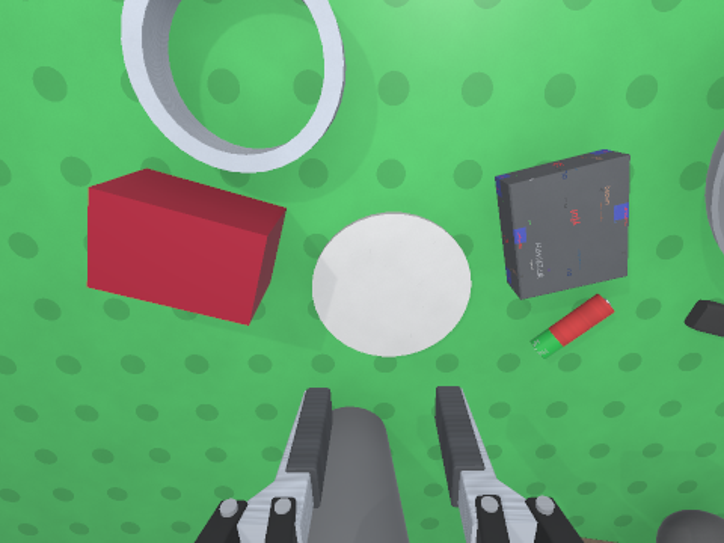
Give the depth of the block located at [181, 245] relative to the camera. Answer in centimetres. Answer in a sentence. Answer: The camera is 17.5 centimeters from the block located at [181, 245].
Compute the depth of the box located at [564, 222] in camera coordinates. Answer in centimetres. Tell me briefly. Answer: 19.5 centimeters or so.
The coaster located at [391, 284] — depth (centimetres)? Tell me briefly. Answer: Roughly 23.1 centimeters from the viewpoint.
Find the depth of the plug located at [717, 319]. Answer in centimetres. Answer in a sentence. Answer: The plug located at [717, 319] sits about 23.5 centimeters away.
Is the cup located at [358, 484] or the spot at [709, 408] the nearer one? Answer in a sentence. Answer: I'd say the cup located at [358, 484].
